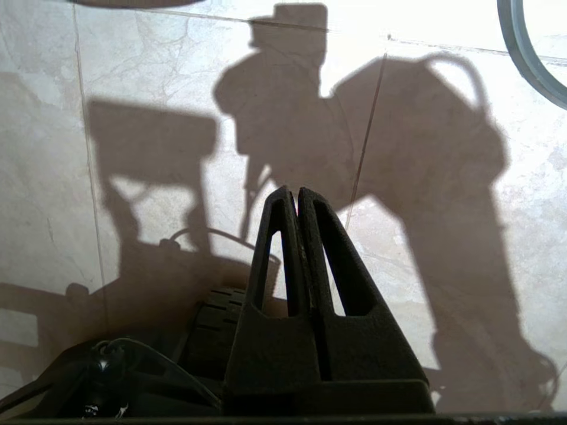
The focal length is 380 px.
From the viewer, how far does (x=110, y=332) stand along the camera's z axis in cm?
55.1

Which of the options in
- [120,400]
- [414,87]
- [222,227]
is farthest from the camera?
[222,227]

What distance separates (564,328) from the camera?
45.2 centimetres

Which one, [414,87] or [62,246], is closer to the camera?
[414,87]

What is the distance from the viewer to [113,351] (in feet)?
0.892

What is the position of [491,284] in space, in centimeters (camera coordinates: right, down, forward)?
(23.4, 8.1, 43.8)

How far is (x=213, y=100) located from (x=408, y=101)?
0.624 ft

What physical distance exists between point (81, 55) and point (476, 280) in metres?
0.490

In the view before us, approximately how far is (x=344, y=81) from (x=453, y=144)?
0.401ft

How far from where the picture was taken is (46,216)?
1.545 feet

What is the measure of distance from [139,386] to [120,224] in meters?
0.227

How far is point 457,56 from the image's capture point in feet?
1.126

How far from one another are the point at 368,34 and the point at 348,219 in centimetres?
18.6

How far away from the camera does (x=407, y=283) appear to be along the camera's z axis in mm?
451

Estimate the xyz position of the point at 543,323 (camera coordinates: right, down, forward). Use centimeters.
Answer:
(30.2, 12.9, 45.2)

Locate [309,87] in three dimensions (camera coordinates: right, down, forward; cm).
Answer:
(2.4, -12.0, 36.9)

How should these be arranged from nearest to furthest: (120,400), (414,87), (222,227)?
(120,400) < (414,87) < (222,227)

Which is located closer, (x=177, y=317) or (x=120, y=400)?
(x=120, y=400)

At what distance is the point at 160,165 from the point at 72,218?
0.149 meters

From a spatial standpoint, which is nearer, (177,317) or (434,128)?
(434,128)

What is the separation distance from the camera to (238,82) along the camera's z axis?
374mm

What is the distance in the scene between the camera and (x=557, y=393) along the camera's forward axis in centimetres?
49.5

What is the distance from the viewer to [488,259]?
42.5 centimetres
